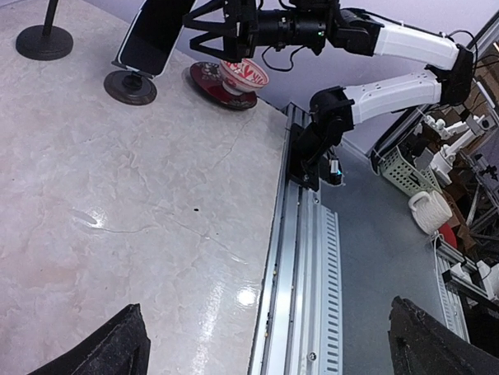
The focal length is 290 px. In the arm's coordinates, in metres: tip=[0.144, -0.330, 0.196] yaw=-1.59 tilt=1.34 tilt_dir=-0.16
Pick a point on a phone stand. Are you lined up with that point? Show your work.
Phone stand: pixel (130, 88)
Spot straight below the gripper: below the image
Offset right in the image ≈ -0.145 m
Offset up in the image ≈ 0.372 m
Image right, in the arm's axes = (cos(yaw), sin(yaw)) = (cos(-1.59), sin(-1.59)) = (-0.019, -1.000)
Image up, in the arm's axes = (-sin(yaw), cos(yaw)) = (1.000, -0.019)
Move = offset right × image right + offset up × image up = -0.145 × (-0.019, -1.000) + 0.372 × (1.000, -0.019) = (0.375, 0.138) m
Target = tip + move = (0.144, -0.330) + (0.375, 0.138) = (0.519, -0.192) m
Length of the move = √(0.375² + 0.138²) = 0.400 m
Lined up (within 0.02 m)? 0.400 ≥ 0.02, so no
